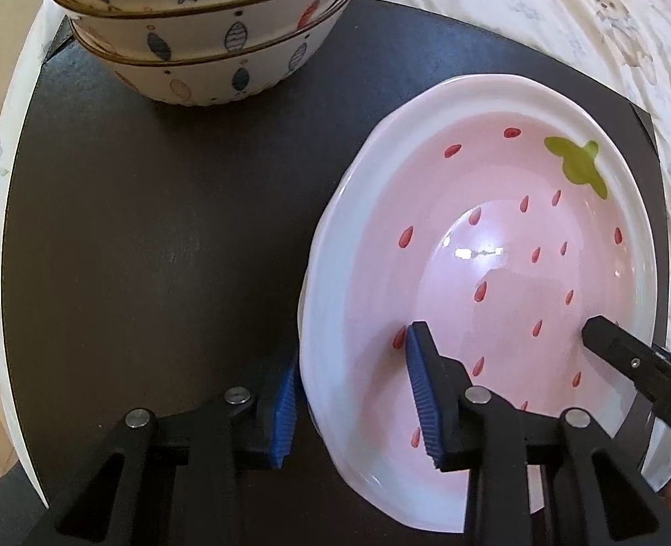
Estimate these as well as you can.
The z-distance from the camera to the point at 118,97 is 12 centimetres.
The z-distance from the camera to the point at 114,137 is 12 centimetres.
The z-distance from the camera to the point at 608,305 is 14 centimetres.
The z-distance from the camera to the point at 546,407 is 14 centimetres.
